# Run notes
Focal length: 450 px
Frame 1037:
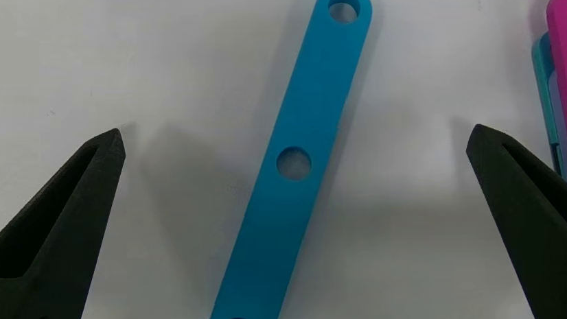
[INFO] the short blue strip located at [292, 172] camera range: 14 cm
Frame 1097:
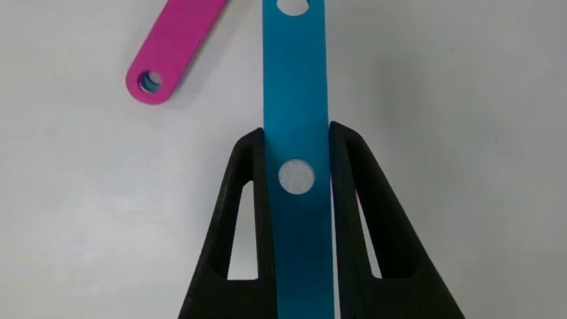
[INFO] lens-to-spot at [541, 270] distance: 22 cm
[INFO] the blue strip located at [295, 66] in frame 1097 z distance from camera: 13 cm
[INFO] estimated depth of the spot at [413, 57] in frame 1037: 15 cm
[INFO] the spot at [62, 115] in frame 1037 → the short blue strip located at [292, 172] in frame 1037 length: 7 cm
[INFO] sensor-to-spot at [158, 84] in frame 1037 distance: 14 cm
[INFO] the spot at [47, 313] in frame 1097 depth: 19 cm
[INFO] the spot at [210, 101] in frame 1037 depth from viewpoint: 14 cm
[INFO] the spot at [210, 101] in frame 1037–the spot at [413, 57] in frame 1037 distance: 7 cm
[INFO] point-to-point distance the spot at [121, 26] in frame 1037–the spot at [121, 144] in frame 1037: 4 cm
